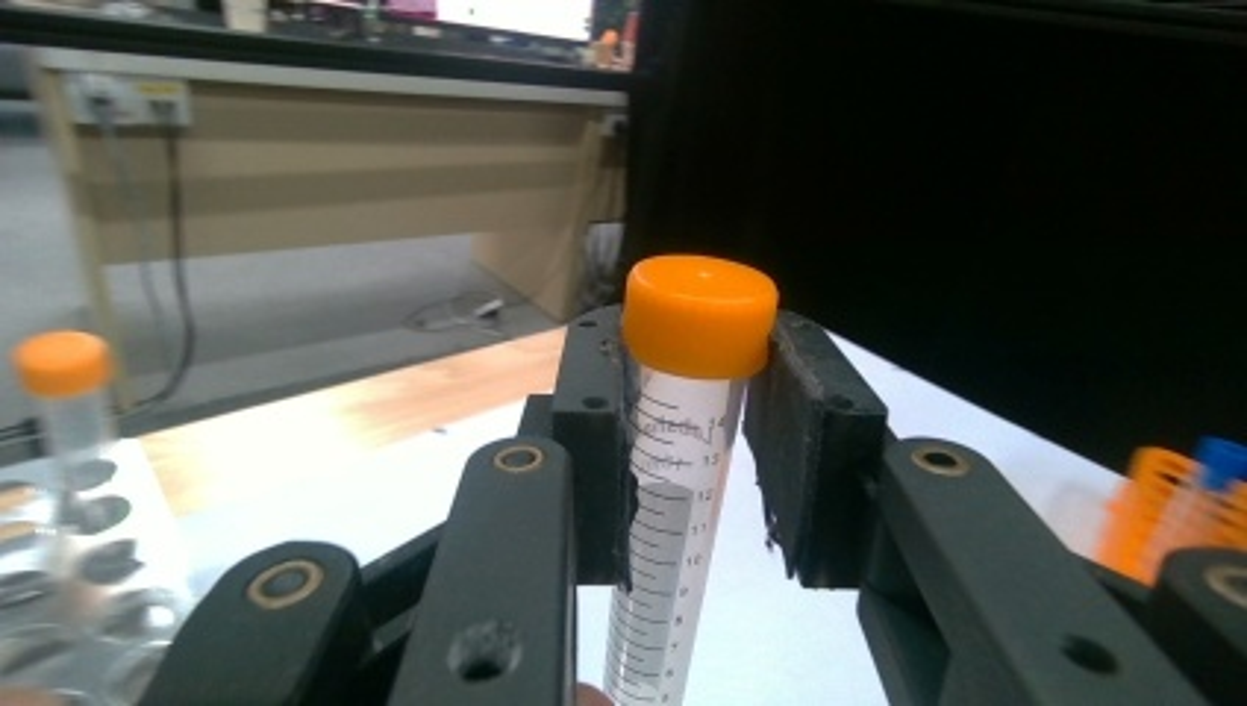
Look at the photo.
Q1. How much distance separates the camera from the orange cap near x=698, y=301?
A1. About 0.089 m.

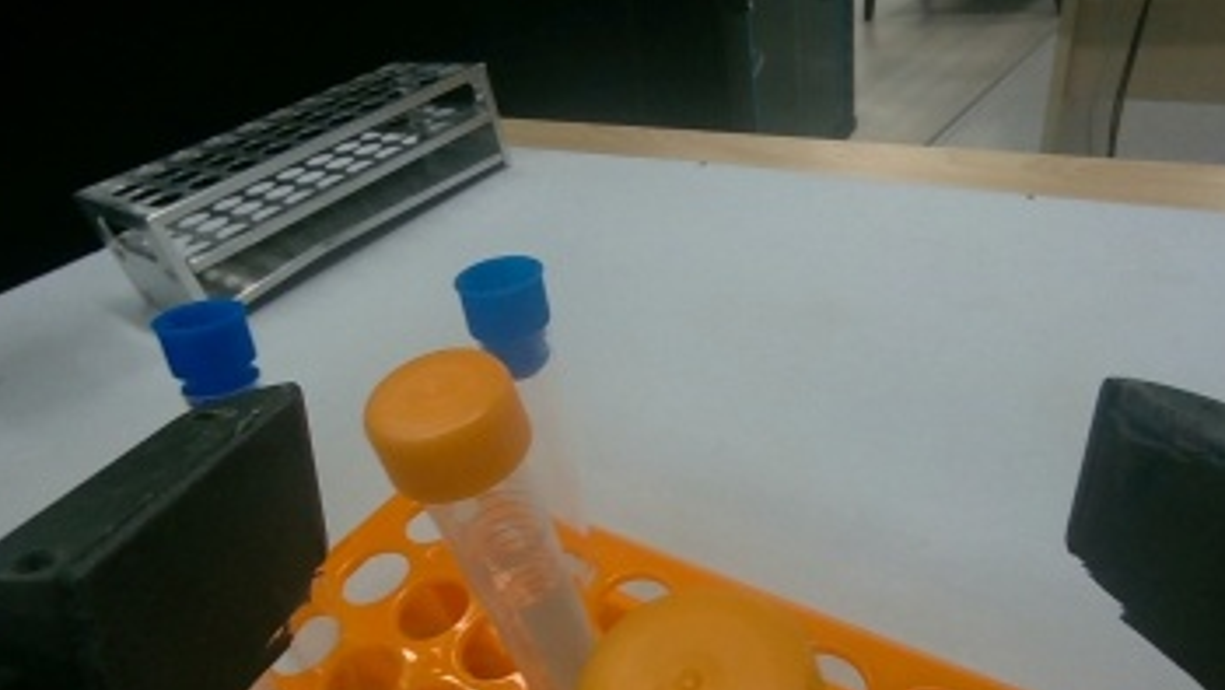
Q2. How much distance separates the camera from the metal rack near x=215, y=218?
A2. About 0.426 m.

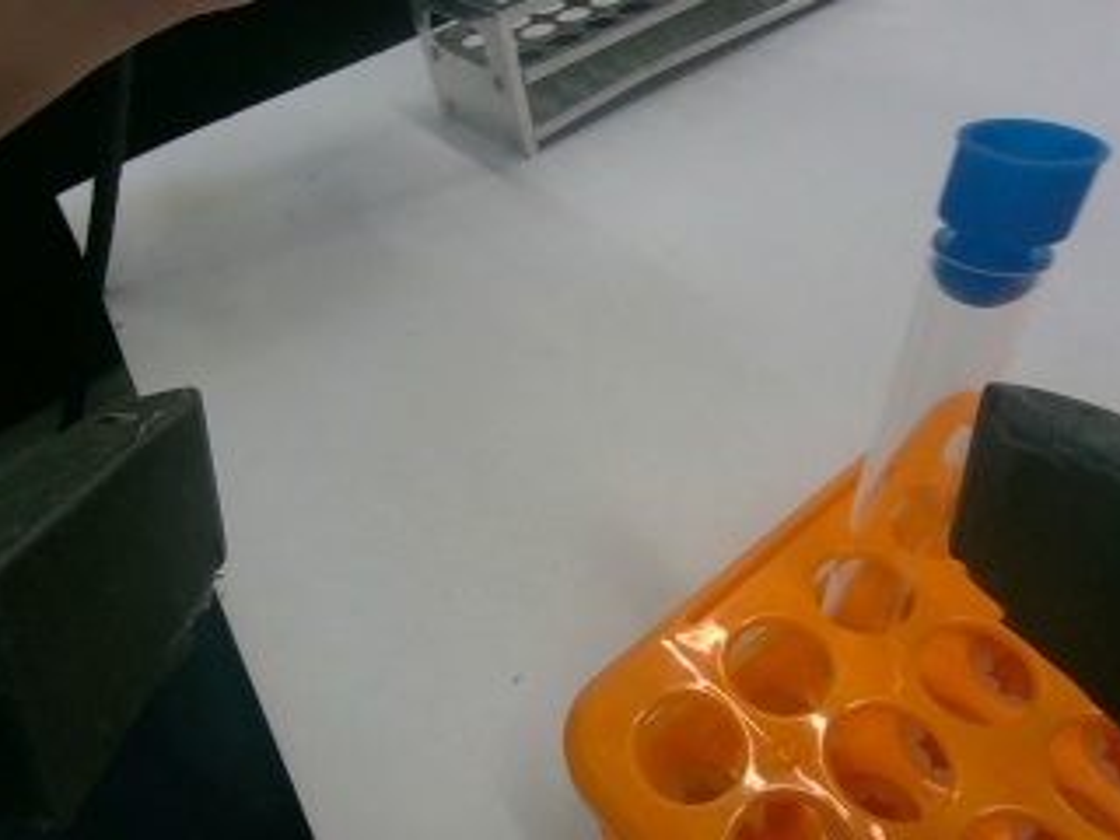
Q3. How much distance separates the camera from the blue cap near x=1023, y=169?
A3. About 0.088 m.

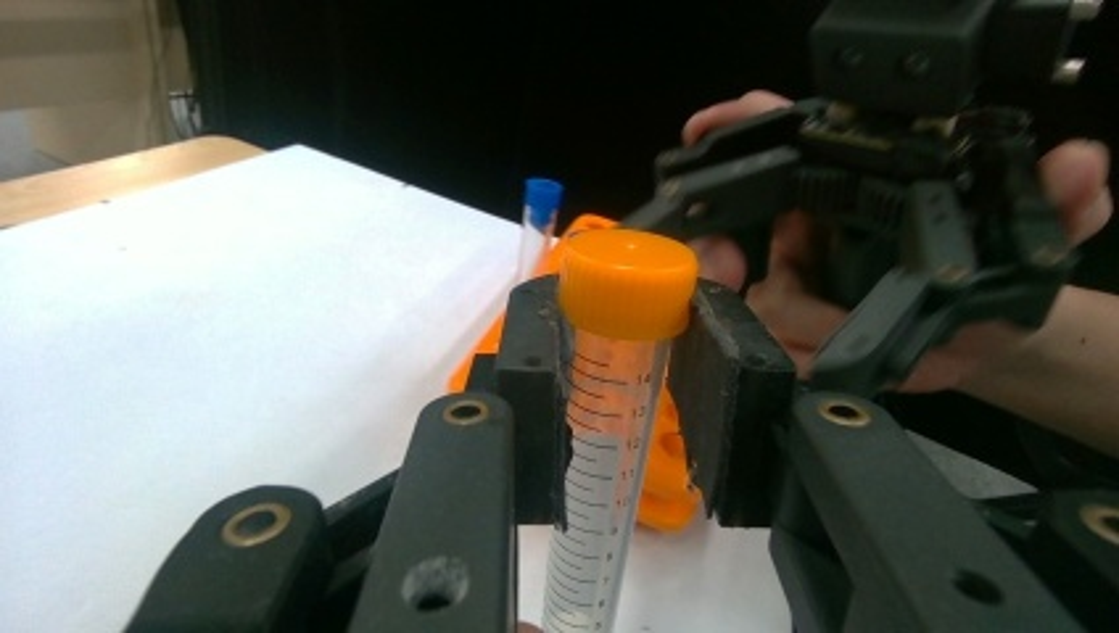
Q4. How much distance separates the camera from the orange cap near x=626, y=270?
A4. About 0.090 m.

